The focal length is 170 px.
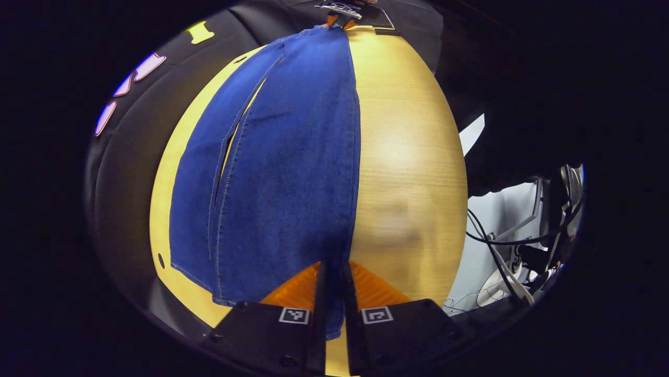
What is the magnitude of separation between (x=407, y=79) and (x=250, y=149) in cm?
26.4

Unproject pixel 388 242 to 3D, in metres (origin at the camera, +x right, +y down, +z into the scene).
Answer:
(0.051, 0.054, 0.147)

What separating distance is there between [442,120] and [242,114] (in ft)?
0.98

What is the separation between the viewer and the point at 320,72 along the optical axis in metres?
0.21

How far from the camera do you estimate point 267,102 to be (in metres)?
0.21

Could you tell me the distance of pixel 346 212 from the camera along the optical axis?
6.24 inches

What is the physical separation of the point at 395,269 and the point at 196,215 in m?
0.28

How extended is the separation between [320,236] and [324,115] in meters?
0.16

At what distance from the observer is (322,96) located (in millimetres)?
198

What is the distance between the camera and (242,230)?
0.17 m

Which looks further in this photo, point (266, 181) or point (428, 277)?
point (266, 181)

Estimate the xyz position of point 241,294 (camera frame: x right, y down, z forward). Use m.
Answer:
(-0.119, 0.149, 0.152)

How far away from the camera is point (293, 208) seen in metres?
0.17

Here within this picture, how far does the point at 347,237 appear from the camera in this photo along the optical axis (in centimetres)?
15.3

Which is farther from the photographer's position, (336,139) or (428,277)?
(336,139)

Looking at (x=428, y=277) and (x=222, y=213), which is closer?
(x=428, y=277)

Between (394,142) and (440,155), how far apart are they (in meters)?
0.06

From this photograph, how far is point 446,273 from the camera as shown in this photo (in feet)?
0.42

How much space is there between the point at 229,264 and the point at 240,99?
0.31 meters

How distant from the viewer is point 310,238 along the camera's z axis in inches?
6.31

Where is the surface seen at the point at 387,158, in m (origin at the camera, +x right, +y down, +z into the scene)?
(0.056, -0.040, 0.165)
